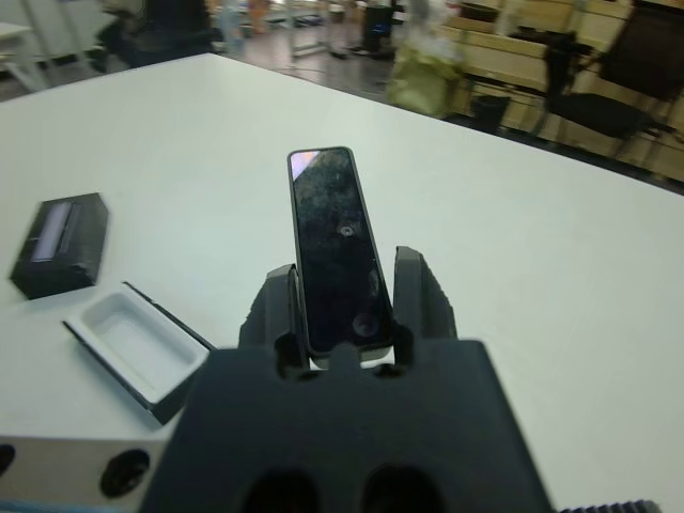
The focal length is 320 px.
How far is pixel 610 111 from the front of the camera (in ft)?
5.449

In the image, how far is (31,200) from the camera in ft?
1.130

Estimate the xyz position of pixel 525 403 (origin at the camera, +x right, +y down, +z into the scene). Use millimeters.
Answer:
(117, 88, 215)

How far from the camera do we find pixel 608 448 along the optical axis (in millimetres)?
197

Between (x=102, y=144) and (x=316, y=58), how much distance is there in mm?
3800

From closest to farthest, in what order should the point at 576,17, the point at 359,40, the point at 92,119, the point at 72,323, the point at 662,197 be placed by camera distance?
the point at 72,323, the point at 662,197, the point at 92,119, the point at 576,17, the point at 359,40

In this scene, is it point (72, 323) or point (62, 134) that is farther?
point (62, 134)

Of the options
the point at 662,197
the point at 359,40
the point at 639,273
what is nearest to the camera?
the point at 639,273

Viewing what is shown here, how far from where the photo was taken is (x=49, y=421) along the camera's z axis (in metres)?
0.187

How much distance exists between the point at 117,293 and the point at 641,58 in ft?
8.026

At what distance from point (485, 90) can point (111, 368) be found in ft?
9.242

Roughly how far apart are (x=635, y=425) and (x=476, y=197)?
28.0 centimetres

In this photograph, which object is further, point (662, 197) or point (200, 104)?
point (200, 104)

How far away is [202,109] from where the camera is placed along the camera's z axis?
1.853ft

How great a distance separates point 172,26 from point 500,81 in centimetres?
217.5

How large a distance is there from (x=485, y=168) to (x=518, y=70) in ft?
7.604

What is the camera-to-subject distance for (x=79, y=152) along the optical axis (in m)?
0.428

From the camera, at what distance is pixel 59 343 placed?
224 millimetres

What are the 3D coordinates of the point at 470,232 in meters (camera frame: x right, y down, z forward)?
(0.130, -0.046, 0.350)

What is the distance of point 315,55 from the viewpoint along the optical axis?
3.640m

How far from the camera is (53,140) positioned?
452 millimetres

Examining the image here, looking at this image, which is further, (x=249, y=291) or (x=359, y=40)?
(x=359, y=40)

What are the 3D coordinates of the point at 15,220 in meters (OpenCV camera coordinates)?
(-0.350, -0.056, 0.318)
